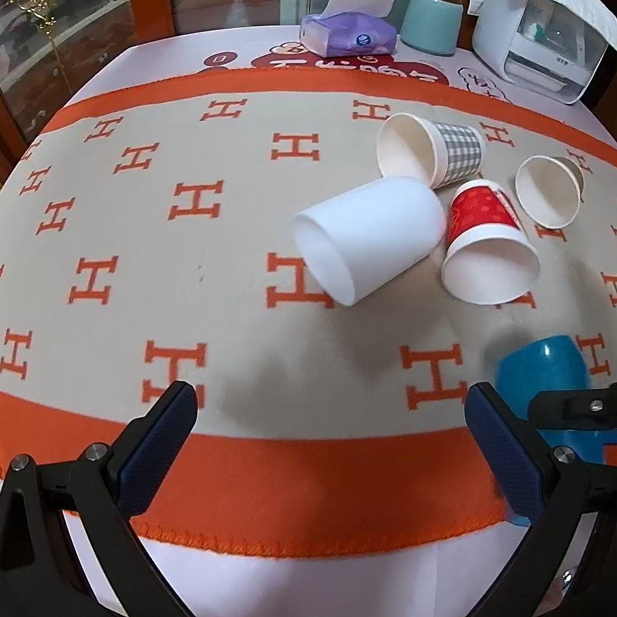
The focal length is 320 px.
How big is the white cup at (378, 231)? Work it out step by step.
Real size ≈ 10.1 cm
Endpoints: (308, 267), (439, 201)
Apparent size = √((439 − 308)² + (267 − 201)²) = 147 px
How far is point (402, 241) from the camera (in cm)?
19.1
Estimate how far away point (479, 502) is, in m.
0.160
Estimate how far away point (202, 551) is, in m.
0.136
